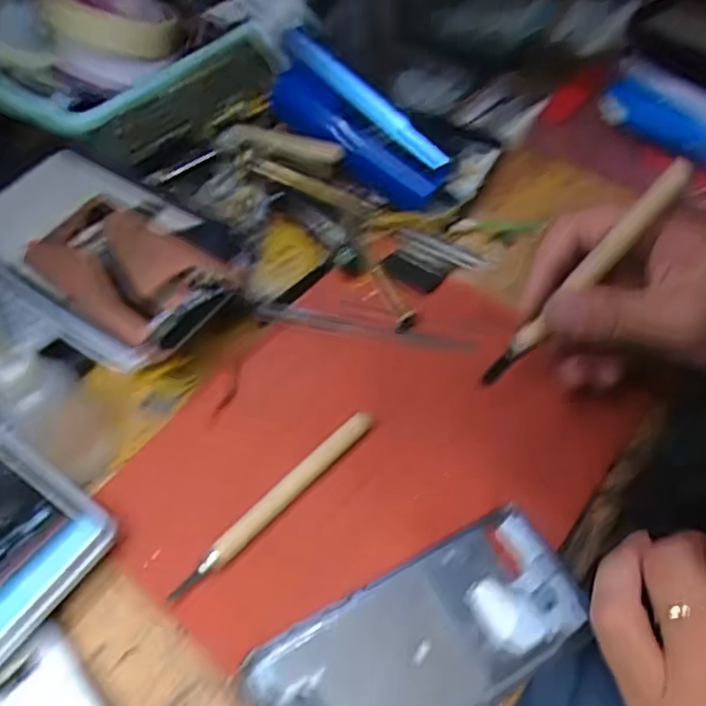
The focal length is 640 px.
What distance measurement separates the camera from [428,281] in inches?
15.41

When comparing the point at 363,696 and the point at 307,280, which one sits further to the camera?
the point at 307,280

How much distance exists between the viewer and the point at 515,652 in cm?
27.3

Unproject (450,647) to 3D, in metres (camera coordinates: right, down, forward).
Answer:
(0.042, 0.127, 0.276)

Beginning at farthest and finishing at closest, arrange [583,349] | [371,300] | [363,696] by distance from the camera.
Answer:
[371,300]
[583,349]
[363,696]

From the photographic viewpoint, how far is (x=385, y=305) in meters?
0.380

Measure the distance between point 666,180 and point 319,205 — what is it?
0.728ft

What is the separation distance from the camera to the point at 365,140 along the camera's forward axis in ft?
1.304

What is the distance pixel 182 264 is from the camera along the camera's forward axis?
1.130 ft

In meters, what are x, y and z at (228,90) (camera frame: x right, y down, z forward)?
(-0.077, -0.162, 0.395)

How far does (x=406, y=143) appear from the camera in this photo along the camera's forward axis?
413mm

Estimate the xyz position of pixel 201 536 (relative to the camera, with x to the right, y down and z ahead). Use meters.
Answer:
(-0.081, 0.098, 0.340)

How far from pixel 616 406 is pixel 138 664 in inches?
10.57

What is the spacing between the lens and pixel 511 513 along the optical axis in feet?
1.007

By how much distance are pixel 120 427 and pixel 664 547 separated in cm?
26.6

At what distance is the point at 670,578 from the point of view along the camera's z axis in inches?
8.27

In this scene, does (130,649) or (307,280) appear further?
(307,280)

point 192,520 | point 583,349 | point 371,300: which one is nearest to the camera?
point 583,349

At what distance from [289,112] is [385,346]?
16.8 centimetres

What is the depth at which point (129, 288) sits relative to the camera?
34.7 cm

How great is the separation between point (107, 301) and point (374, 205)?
0.177 m

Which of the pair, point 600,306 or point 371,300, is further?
point 371,300

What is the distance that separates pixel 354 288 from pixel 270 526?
153mm
